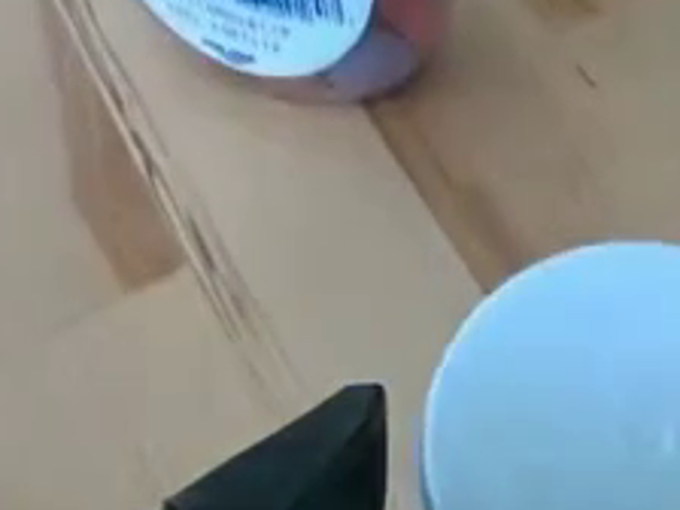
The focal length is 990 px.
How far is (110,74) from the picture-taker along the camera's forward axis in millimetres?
220

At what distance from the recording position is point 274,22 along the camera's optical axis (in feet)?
0.603

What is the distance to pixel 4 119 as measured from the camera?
217 millimetres

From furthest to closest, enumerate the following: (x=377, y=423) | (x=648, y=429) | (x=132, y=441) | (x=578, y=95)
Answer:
(x=578, y=95) > (x=132, y=441) > (x=377, y=423) > (x=648, y=429)

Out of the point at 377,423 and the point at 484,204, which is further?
the point at 484,204

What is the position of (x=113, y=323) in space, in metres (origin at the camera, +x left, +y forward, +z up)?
(0.040, 0.192, -0.013)

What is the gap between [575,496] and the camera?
0.078 meters

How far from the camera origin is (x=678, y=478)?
3.04 inches

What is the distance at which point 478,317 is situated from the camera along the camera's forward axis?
0.289ft

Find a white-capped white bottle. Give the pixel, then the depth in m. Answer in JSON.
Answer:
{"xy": [645, 469], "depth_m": 0.078}

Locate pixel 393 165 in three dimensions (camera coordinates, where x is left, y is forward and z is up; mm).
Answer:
(-11, 201, 18)

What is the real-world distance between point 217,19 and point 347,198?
0.136ft

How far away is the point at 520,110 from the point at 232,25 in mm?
60

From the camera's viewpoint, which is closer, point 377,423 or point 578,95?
point 377,423

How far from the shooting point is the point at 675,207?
0.623 feet

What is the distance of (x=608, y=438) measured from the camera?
79 mm

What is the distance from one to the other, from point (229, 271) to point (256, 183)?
0.020 meters
